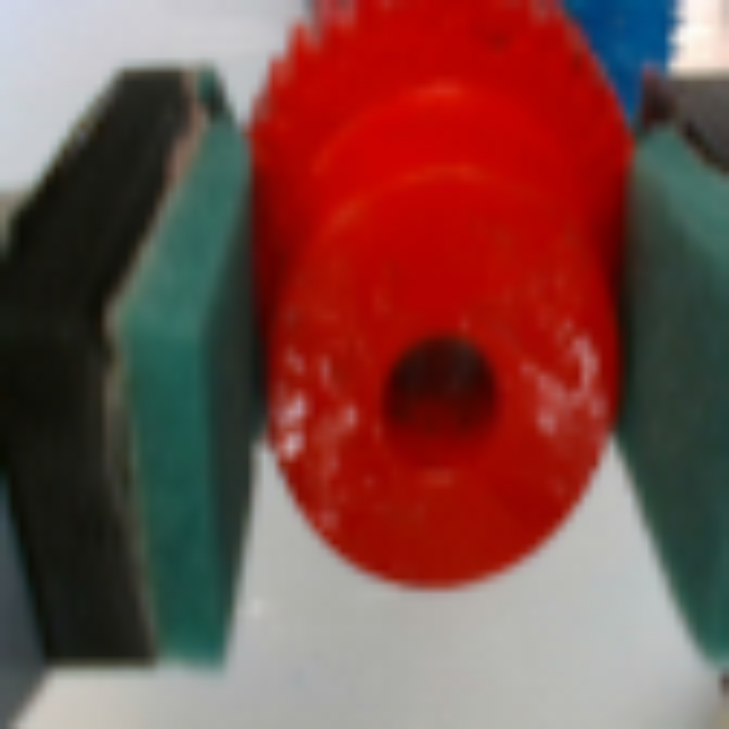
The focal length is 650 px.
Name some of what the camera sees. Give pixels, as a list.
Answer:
- red gear [429, 368]

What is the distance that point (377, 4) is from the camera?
96mm
